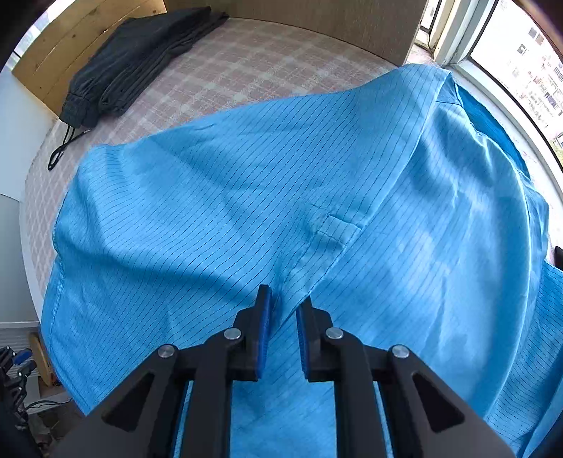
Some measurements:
(1) What depth does the camera see the spot at pixel (356, 152) at? Tell me briefly.
Solution: That's 137 millimeters.
(2) What's the distance from my viewpoint to the spot at pixel (148, 94)? Tell me briefly.
Solution: It's roughly 192 millimeters from the lens.
(3) how far the spot at pixel (148, 94) from the spot at pixel (196, 232)
Tell me briefly.
Solution: It's about 202 millimeters.
(4) Estimate the distance that separates the spot at pixel (356, 152) and the spot at pixel (350, 184). Tell me briefly.
Solution: Approximately 28 millimeters.
(5) nearer the camera? the spot at pixel (350, 184) or the spot at pixel (245, 165)
Tell me briefly.
Solution: The spot at pixel (350, 184).
